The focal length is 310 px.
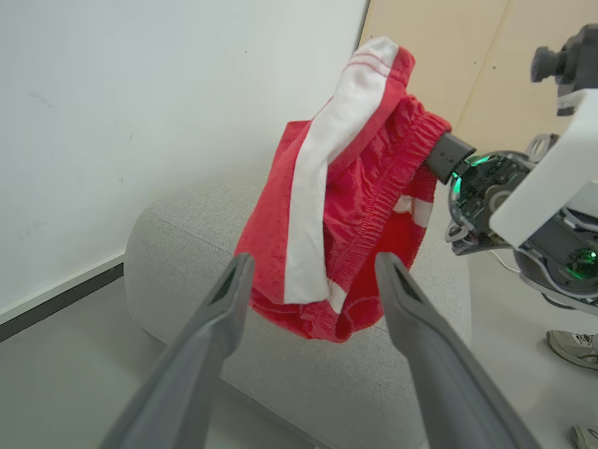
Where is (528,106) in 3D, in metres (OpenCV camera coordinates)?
(1.012, -0.520, 1.292)

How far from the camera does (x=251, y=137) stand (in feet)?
3.480

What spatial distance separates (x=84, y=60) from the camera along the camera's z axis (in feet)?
1.744

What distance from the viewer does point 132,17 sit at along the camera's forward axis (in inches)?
22.60

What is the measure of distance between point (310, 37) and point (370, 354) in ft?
3.757

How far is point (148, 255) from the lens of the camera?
47.6 centimetres

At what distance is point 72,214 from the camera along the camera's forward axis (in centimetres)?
61.6

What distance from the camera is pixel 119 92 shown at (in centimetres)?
60.8

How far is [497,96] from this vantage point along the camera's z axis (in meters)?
1.326

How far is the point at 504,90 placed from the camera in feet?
4.279

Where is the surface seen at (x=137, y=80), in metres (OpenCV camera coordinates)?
(-0.333, -0.298, 0.632)

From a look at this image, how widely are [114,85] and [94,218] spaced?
0.282 meters

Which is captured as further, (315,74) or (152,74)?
(315,74)

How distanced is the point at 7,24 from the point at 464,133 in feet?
5.216

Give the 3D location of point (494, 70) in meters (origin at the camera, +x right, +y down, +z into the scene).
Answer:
(0.854, -0.674, 1.291)

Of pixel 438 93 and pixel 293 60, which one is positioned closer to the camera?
pixel 293 60

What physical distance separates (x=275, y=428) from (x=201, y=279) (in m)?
0.328

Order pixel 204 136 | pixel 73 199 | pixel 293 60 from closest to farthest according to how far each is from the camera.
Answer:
pixel 73 199
pixel 204 136
pixel 293 60

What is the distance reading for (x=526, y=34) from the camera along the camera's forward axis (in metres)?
1.189

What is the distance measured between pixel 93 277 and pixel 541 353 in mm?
1239

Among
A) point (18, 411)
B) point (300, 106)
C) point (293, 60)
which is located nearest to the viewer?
point (18, 411)

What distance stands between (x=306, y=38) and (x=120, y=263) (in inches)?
38.12
